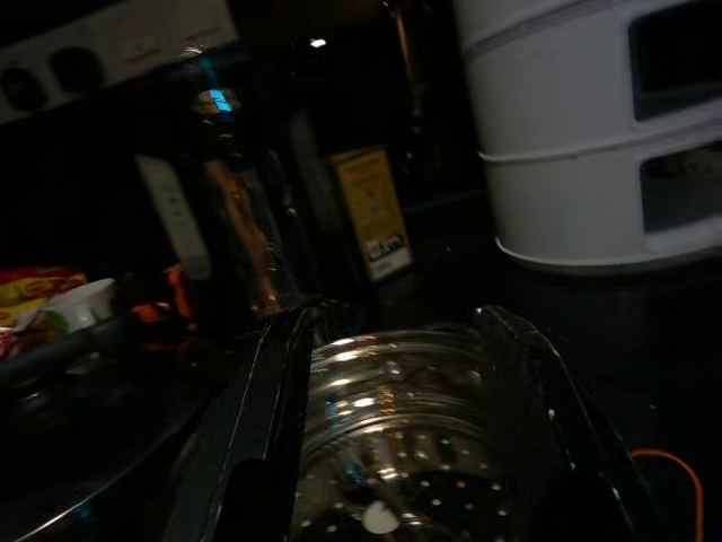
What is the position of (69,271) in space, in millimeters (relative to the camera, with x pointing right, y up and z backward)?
(-378, -5, -588)

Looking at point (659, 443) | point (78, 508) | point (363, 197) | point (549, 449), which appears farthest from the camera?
point (363, 197)

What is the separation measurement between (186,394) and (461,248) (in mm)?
345

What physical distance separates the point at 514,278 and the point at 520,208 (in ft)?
0.220

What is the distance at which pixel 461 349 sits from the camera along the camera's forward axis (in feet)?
0.818

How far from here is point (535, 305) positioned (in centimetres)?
37.7

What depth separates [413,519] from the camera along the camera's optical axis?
0.212m

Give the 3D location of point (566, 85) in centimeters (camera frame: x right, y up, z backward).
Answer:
(15.6, 13.9, -34.6)

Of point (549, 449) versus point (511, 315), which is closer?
point (549, 449)

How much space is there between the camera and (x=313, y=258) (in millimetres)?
405

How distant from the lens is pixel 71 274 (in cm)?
58.6

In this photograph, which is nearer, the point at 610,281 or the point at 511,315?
the point at 511,315

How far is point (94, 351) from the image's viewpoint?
40.8 centimetres

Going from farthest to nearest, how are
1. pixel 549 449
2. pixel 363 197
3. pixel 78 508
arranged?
pixel 363 197, pixel 78 508, pixel 549 449

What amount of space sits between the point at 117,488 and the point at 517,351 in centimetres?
29.9

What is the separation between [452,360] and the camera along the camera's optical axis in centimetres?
25.2

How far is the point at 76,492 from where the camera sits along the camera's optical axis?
285 millimetres

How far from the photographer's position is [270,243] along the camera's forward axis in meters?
0.385

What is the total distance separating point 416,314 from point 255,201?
0.177 meters

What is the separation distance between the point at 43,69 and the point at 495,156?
0.553 meters

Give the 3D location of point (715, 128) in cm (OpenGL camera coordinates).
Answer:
(26.7, 10.5, -34.1)

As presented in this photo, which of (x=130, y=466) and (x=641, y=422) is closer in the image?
(x=641, y=422)

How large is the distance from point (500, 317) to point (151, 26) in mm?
611
